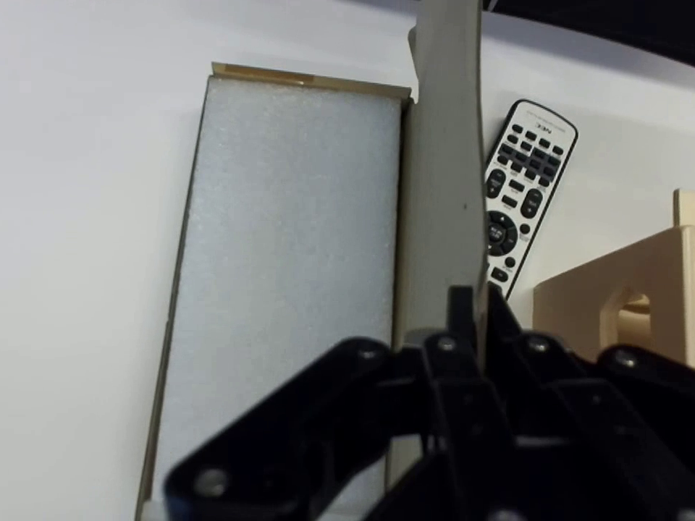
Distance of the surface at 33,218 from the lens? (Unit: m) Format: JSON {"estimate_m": 0.336}
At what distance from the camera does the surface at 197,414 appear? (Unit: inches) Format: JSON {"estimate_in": 10.3}
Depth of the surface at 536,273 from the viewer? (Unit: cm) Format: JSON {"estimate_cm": 36.2}
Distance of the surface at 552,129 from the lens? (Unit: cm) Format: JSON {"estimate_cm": 36.3}
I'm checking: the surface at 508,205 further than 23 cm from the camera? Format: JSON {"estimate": true}
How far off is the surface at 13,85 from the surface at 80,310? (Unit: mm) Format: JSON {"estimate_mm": 157}
